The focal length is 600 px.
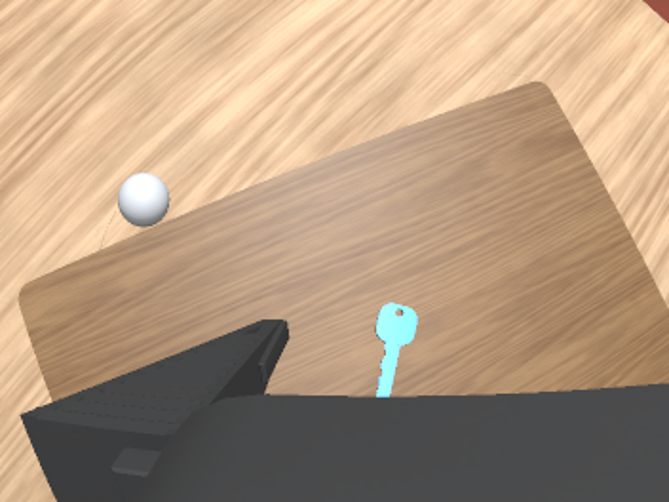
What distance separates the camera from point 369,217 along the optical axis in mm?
304

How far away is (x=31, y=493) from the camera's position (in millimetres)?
257

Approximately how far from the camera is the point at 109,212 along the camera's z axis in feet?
0.963

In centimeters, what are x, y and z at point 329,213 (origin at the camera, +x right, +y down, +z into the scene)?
(-0.2, -1.9, 30.2)

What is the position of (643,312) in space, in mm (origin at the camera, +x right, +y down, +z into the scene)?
(171, 37, 303)

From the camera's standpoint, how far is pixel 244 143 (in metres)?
0.308

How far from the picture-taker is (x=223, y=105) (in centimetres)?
31.2

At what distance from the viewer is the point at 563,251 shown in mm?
308

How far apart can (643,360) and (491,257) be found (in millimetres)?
105

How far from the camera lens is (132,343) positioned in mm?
279

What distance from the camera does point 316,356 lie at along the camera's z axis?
28.5 centimetres
